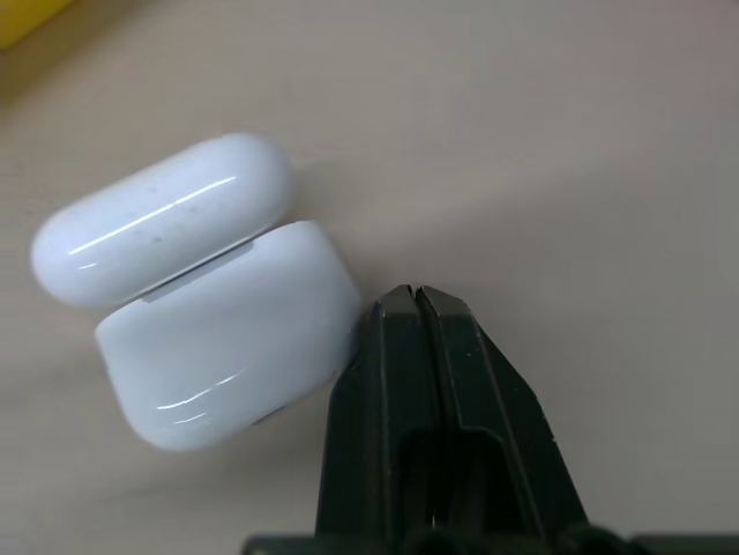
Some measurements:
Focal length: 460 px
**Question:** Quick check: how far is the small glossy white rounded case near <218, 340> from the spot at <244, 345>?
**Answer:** 0.2 inches

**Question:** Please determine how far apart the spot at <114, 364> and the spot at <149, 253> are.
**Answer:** 0.9 inches

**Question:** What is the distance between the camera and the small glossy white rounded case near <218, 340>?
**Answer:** 3.4 inches

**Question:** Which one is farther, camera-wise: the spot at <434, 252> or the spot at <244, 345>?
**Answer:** the spot at <434, 252>

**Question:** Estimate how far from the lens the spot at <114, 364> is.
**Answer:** 3.4 inches

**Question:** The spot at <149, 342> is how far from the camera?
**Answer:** 3.4 inches

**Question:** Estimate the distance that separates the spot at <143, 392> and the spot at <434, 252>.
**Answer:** 2.8 inches

